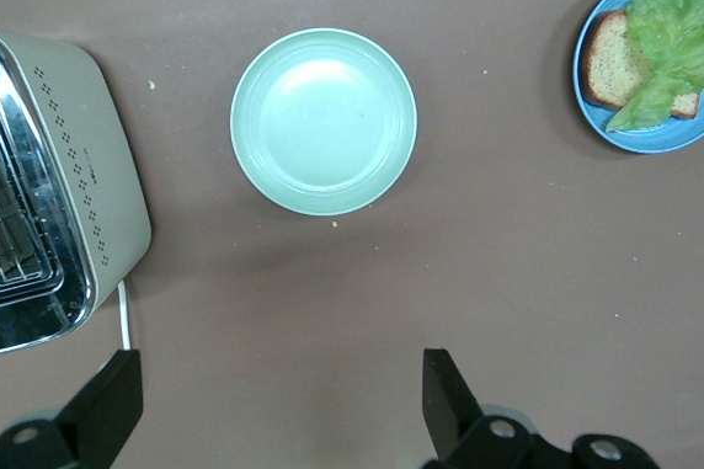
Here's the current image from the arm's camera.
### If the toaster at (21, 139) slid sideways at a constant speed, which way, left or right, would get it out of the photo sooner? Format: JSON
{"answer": "left"}

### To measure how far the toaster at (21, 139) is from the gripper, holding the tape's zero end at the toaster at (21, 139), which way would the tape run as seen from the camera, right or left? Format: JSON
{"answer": "right"}

